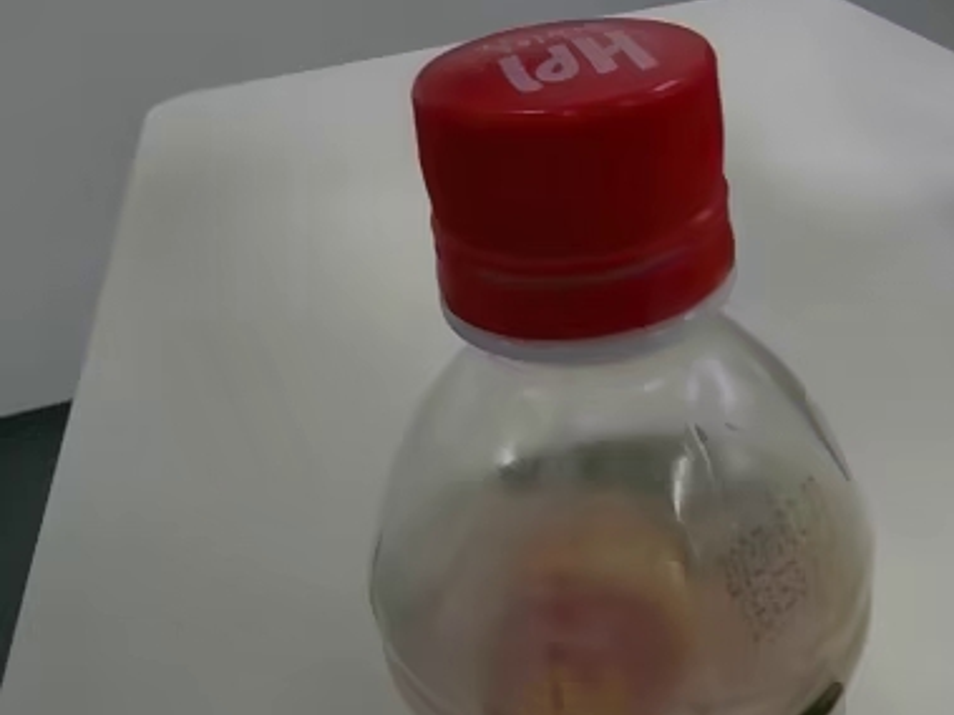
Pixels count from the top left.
Tell me if the red cap would slide into a 5.3 cm opening without touching the sides.
yes
How far does the camera sit from the red cap? I need it in cm. Reply in plain English.
Looks like 8.8 cm.
